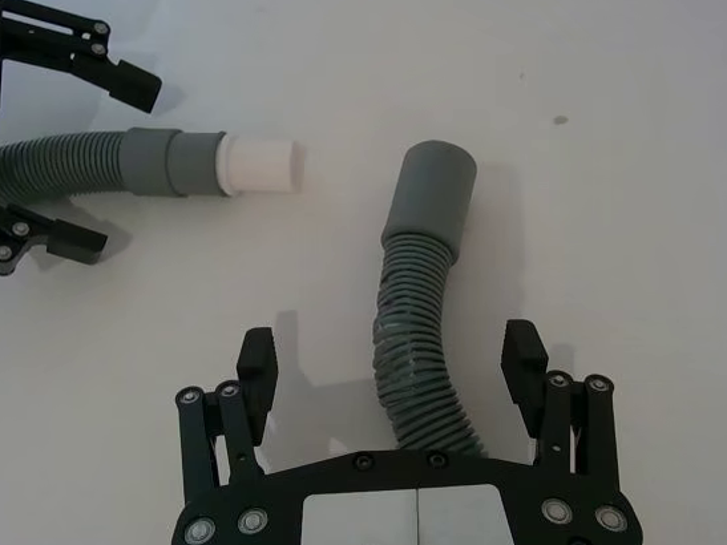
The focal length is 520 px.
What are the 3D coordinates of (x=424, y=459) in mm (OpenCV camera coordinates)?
(13, 41, 114)

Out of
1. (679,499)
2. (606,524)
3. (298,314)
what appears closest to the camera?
(606,524)

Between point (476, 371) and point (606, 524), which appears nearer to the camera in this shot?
point (606, 524)

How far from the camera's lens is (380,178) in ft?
0.638

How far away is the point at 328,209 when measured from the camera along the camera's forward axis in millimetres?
193

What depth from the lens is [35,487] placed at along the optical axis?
0.556 feet

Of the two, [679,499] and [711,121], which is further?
[711,121]

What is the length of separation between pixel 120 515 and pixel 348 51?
0.192 m

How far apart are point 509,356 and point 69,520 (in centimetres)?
14.9

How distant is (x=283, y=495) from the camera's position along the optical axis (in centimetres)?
10.7

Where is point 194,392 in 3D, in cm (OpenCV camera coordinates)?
(-4.8, 3.5, 14.9)

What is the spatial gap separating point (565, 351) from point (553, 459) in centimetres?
4.4

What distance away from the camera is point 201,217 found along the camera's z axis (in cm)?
20.0

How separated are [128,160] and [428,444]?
0.456 feet

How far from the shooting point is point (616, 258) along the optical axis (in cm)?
17.0

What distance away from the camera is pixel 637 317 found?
0.162 m

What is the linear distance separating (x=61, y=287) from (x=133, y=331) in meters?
0.037

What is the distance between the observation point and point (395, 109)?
0.674 ft

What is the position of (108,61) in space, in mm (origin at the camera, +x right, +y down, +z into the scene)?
(-97, -80, 201)

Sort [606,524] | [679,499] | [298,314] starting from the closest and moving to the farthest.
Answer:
[606,524]
[679,499]
[298,314]

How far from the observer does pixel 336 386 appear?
16.8 centimetres

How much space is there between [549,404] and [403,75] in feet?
0.457

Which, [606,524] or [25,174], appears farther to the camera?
[25,174]
